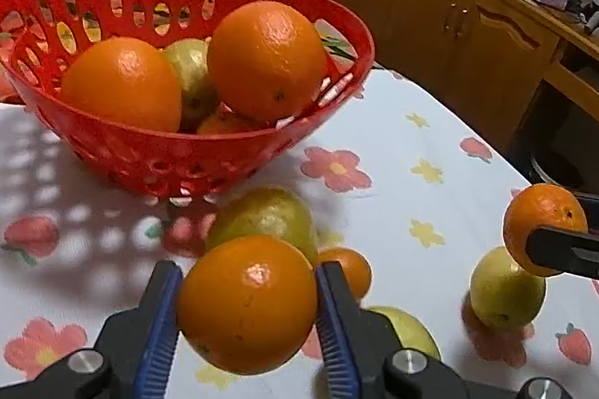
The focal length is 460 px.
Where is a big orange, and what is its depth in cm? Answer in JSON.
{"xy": [249, 297], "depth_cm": 10.3}
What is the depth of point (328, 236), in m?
0.29
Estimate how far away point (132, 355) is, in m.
0.08
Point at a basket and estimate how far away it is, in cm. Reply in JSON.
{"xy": [38, 24], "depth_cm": 30.2}
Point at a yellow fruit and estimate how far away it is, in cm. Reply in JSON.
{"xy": [506, 294], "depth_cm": 21.8}
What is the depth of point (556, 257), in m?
0.16
